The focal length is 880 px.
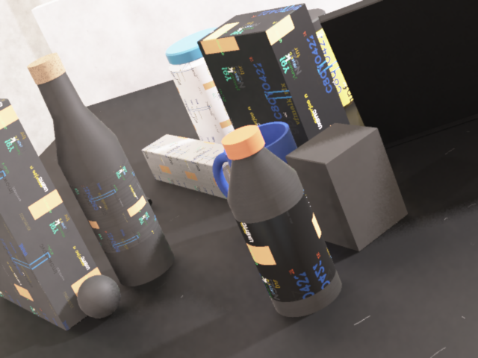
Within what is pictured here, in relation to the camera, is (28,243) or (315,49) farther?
(315,49)

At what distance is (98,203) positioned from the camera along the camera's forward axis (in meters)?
0.819

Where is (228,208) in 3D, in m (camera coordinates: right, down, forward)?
(-0.011, 0.031, 0.934)

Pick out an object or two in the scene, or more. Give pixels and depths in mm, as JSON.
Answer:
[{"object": "box", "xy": [273, 71], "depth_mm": 872}]

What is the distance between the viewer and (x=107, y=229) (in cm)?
83.0

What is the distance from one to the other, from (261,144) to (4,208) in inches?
10.19

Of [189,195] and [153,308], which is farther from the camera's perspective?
[189,195]

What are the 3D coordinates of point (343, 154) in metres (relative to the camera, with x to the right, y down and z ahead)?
(0.086, -0.021, 0.726)

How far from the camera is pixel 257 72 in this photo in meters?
0.887

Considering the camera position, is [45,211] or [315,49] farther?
[315,49]

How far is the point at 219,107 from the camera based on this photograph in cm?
102.4

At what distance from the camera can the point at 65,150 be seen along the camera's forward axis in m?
0.805

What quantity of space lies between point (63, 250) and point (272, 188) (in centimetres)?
25.4

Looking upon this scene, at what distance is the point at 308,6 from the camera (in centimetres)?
137.4

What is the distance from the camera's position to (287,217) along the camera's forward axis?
2.176 feet

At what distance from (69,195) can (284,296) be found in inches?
21.42

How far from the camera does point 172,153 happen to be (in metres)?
1.023

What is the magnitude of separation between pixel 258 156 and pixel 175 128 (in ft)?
1.959
